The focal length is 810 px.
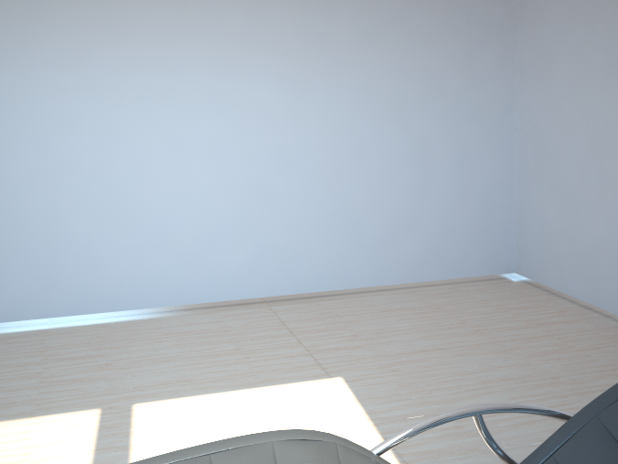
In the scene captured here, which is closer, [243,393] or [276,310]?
[243,393]

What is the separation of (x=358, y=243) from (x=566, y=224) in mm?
1703

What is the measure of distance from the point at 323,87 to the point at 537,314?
2.46 m

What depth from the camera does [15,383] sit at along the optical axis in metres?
4.99

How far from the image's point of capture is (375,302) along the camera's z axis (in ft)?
21.6

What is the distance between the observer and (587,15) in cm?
592

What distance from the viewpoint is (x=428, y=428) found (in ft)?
8.56

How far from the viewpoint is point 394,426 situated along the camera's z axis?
4.16 m

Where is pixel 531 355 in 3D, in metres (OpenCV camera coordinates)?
(1.43, 0.79, 5.17)

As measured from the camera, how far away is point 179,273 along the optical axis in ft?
21.3

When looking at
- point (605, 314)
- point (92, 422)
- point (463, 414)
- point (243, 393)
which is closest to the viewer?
point (463, 414)

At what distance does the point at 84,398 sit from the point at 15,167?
2.13m

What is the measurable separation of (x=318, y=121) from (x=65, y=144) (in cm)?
196

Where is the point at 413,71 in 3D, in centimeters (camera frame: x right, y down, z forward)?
(88, -134, 673)

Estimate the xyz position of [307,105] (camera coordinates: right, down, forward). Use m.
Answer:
(-0.01, -1.02, 6.53)

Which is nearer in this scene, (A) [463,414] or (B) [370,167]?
(A) [463,414]

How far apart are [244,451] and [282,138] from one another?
4438 millimetres

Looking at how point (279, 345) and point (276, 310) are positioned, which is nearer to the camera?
point (279, 345)

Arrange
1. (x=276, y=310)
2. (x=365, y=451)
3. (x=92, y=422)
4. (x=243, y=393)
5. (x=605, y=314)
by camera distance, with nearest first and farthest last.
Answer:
(x=365, y=451)
(x=92, y=422)
(x=243, y=393)
(x=605, y=314)
(x=276, y=310)

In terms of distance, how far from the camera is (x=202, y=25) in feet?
20.4

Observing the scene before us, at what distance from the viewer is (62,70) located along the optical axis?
6011 millimetres

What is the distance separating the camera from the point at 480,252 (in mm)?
7157

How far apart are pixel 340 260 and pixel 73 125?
2.37 metres
